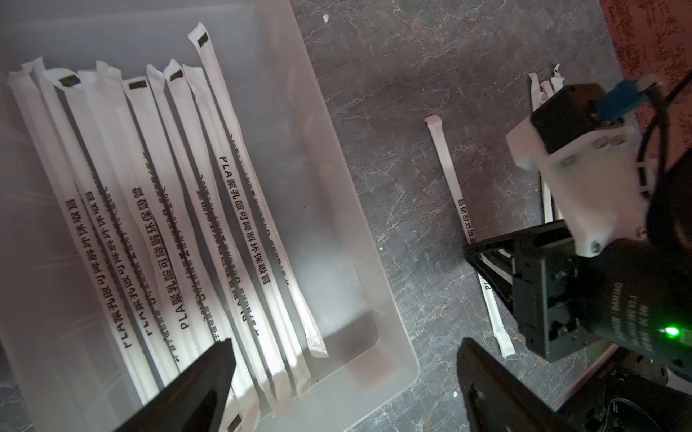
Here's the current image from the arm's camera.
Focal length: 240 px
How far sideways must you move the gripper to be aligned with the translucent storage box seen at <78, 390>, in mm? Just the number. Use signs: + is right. -160
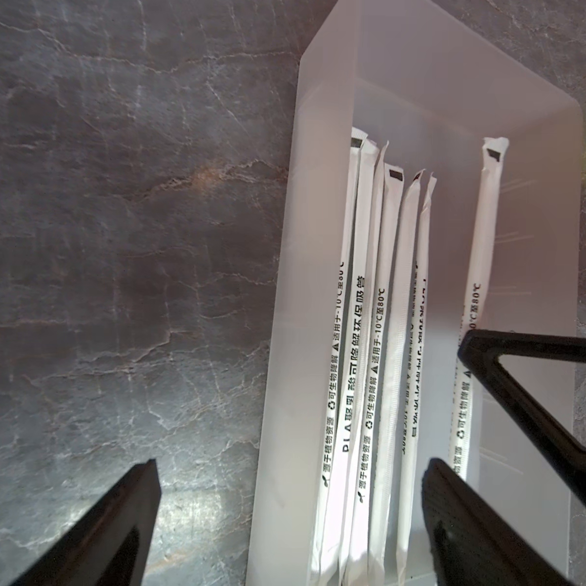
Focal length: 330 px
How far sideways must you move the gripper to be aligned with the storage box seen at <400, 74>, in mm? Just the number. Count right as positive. 67
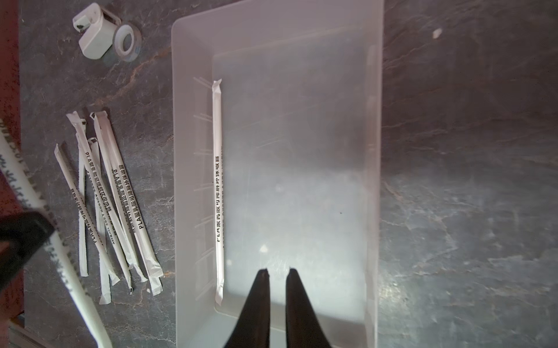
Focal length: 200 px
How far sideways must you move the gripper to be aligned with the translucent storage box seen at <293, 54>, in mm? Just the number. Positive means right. 16
